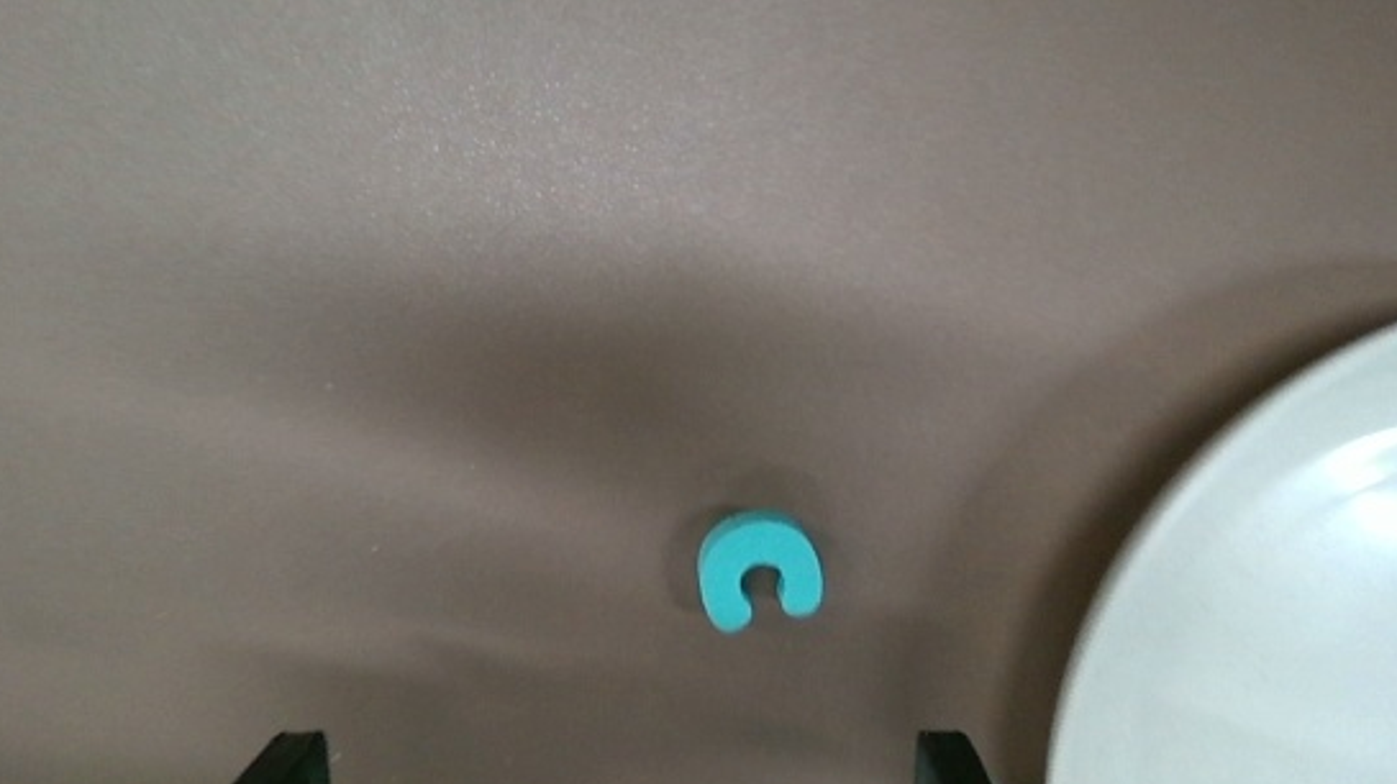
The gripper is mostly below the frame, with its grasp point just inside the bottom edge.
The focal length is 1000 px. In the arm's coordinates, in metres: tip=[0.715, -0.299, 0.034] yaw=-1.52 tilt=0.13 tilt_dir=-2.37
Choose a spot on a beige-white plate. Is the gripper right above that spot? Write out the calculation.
Beige-white plate: pixel (1321, 649)
Where the gripper would land: (620, 640)
Error right in the image ≈ 0.153 m
Error up in the image ≈ -0.011 m
Image right, in the arm's axes = (cos(yaw), sin(yaw)) = (cos(-1.52), sin(-1.52)) = (0.051, -0.999)
Image up, in the arm's axes = (-sin(yaw), cos(yaw)) = (0.999, 0.051)
Move = error right × image right + error up × image up = 0.153 × (0.051, -0.999) + (-0.011) × (0.999, 0.051) = (-0.003, -0.153) m
Target = tip + move = (0.715, -0.299) + (-0.003, -0.153) = (0.712, -0.452) m
Distance to move = √((-0.003)² + (-0.153)²) = 0.153 m
Lined up (within 0.02 m)? 0.153 ≥ 0.02, so no
